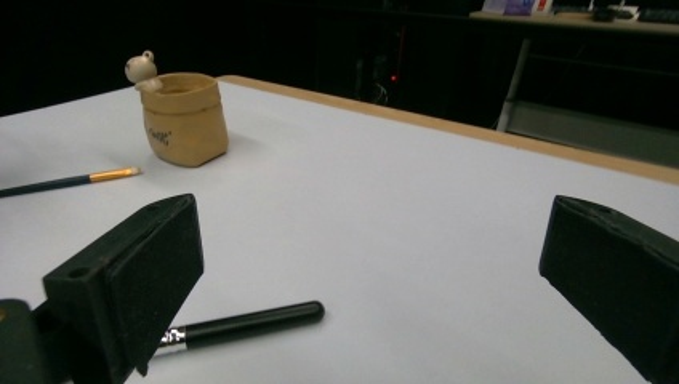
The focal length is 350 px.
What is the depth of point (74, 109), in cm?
49.7
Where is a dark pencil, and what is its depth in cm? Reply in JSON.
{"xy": [85, 180], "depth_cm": 32.3}
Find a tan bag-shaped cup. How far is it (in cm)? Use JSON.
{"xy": [184, 124], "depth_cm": 33.0}
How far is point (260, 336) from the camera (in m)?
0.189
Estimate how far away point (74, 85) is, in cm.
90.1
